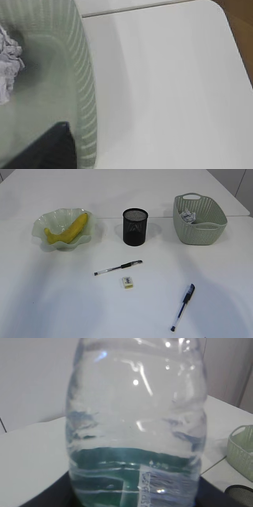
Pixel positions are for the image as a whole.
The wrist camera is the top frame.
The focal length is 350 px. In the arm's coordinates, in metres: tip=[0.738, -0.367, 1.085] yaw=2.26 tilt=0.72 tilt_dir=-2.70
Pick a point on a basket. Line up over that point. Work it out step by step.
Basket: pixel (83, 63)
Spot straight below the gripper: (106, 147)
Offset right in the picture ~ -0.030 m
Offset up in the picture ~ 0.086 m
Picture right, in the arm's axes = (cos(yaw), sin(yaw)) = (cos(2.26), sin(2.26)) = (-0.636, 0.772)
Picture up, in the arm's axes = (-sin(yaw), cos(yaw)) = (-0.772, -0.636)
Move = offset right * picture right + offset up * picture up = -0.030 * (-0.636, 0.772) + 0.086 * (-0.772, -0.636) = (-0.047, -0.078) m
Target = tip + move = (0.738, -0.367) + (-0.047, -0.078) = (0.691, -0.445) m
Distance to move = sqrt((-0.047)**2 + (-0.078)**2) = 0.091 m
Lined up already (within 0.02 m)? 0.091 >= 0.02, so no
